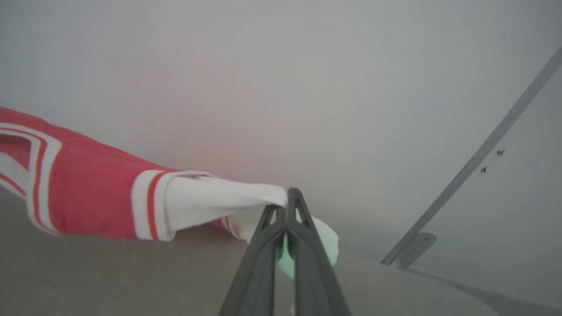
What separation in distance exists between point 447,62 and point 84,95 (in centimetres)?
55.7

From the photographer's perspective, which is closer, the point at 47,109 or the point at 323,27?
the point at 323,27

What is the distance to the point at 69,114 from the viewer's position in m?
0.395

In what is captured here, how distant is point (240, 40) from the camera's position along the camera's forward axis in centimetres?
28.2

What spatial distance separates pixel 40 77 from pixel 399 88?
0.585 metres

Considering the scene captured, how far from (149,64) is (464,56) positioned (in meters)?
0.425

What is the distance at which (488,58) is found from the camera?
25.3cm

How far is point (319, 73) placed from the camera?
291mm

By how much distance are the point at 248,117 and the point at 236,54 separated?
0.093m

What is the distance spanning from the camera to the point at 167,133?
0.385 m

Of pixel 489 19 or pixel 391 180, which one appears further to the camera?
pixel 391 180

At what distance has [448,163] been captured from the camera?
346 mm

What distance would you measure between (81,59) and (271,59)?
30.3 cm

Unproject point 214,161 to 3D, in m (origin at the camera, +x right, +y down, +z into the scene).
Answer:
(-0.121, 0.007, 0.407)

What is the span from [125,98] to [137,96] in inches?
0.97

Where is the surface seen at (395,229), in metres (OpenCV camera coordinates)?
(0.246, 0.152, 0.454)

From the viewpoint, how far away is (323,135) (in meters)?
0.344

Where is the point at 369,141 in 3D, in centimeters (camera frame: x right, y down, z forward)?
(14.1, -2.6, 33.8)

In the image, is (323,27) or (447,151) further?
(447,151)

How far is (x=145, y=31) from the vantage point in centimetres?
29.1

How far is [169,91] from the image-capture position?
1.107 feet
